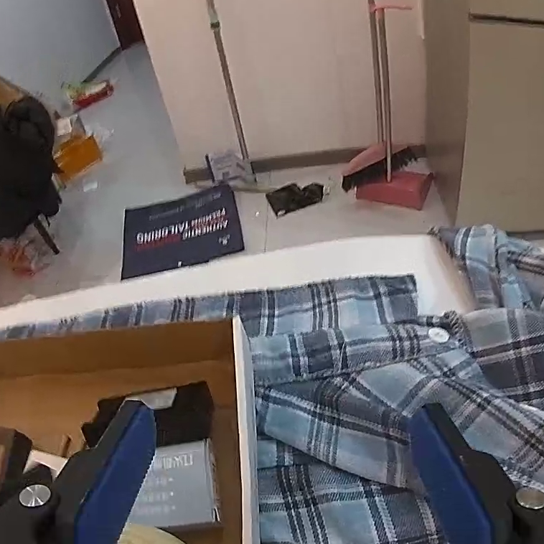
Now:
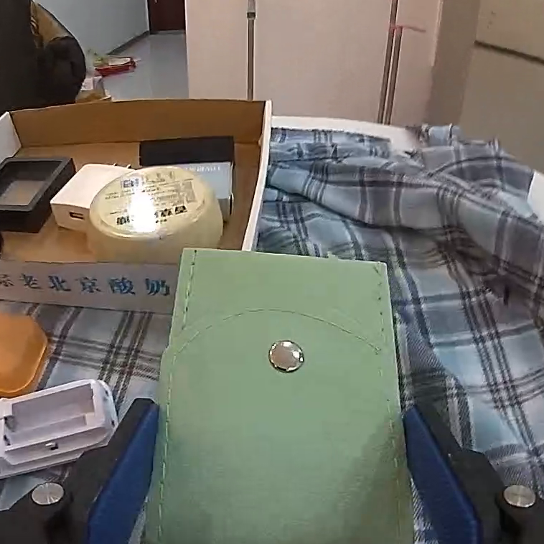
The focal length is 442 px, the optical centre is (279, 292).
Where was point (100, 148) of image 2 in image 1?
[51, 384]
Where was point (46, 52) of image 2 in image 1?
[6, 119]
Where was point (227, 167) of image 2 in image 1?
[203, 452]
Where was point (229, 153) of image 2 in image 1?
[199, 432]
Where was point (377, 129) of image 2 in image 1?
[395, 251]
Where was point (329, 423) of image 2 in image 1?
out of view
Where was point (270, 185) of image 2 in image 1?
[266, 437]
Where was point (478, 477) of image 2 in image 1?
on the gripper
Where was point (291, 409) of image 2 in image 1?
out of view
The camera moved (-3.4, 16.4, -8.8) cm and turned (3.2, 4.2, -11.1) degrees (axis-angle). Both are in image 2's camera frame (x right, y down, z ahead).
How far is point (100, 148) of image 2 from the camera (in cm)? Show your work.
Match in image 1: (51, 384)
Lens distortion: too large to triangulate
Depth by eye: about 33.1 cm
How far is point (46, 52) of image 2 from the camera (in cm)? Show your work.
Match in image 1: (6, 119)
Lens distortion: too large to triangulate
Depth by eye: about 112.6 cm
